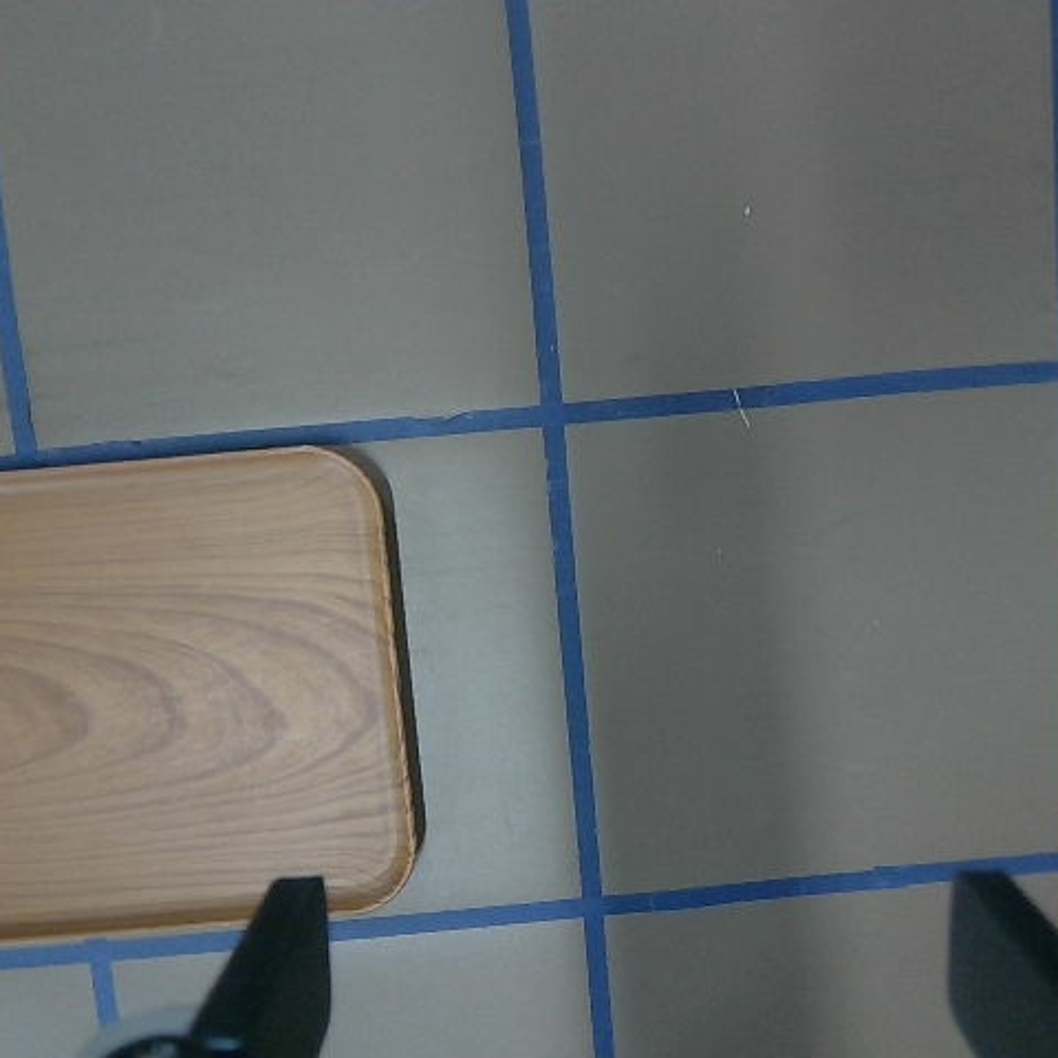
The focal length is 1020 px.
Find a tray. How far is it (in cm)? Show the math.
Location: (106, 686)
Endpoints: (97, 466), (134, 928)
Size in pixels = sqrt((134 - 97)^2 + (928 - 466)^2) = 463 px
Actual size ≈ 22.5 cm
Distance from the camera = focal length * actual size / size in pixels = 1020 * 22.5 / 463 = 49.6 cm
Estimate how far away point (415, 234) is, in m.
0.46
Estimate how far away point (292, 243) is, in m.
0.46
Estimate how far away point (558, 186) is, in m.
0.46
